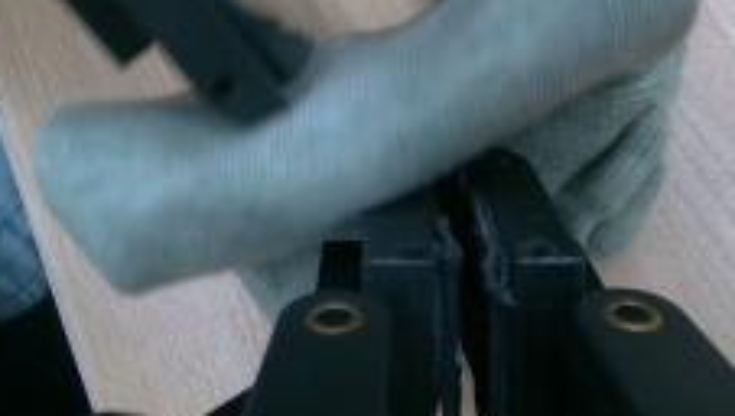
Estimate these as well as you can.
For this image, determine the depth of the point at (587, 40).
The camera sees the point at (587, 40) at a depth of 7.3 cm.
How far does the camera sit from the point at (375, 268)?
Measured from the camera, the point at (375, 268) is 6.6 cm away.
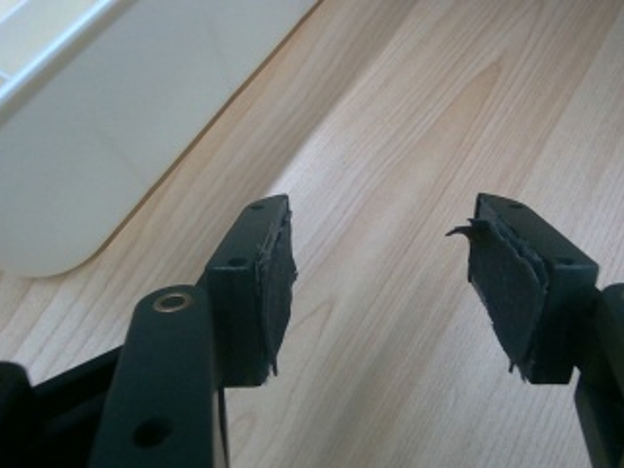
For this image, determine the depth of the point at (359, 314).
The camera sees the point at (359, 314) at a depth of 16.0 cm.
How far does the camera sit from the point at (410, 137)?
Measured from the camera, the point at (410, 137) is 18.8 cm away.
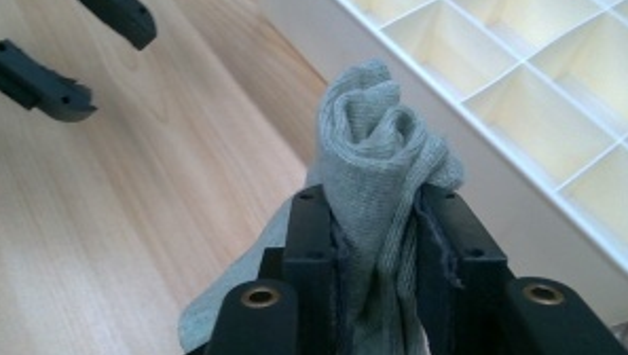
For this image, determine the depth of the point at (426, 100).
The camera sees the point at (426, 100) at a depth of 18.4 cm.
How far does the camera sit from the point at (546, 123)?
Measured from the camera, the point at (546, 123) is 22.5 cm away.
